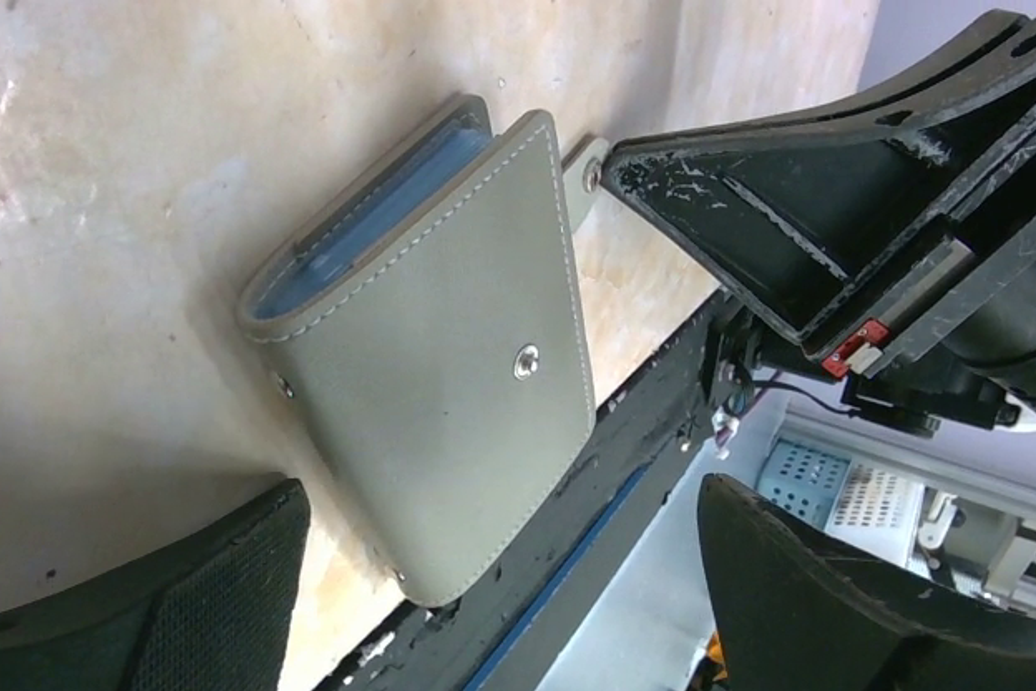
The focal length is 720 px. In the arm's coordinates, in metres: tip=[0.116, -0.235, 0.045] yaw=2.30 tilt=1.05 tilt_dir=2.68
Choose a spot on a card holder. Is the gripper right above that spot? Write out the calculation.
Card holder: pixel (412, 306)
Going straight down, the gripper lands at: (432, 463)
Gap right in the image ≈ -0.003 m
Gap up in the image ≈ 0.039 m
Image right, in the arm's axes = (cos(yaw), sin(yaw)) = (cos(2.30), sin(2.30)) = (-0.666, 0.746)
Image up, in the arm's axes = (-sin(yaw), cos(yaw)) = (-0.746, -0.666)
Move = gap right × image right + gap up × image up = -0.003 × (-0.666, 0.746) + 0.039 × (-0.746, -0.666) = (-0.027, -0.028) m
New position = tip + move = (0.116, -0.235) + (-0.027, -0.028) = (0.089, -0.263) m
Length of the move = √((-0.027)² + (-0.028)²) = 0.039 m
Lined up (within 0.02 m)? 0.039 ≥ 0.02, so no
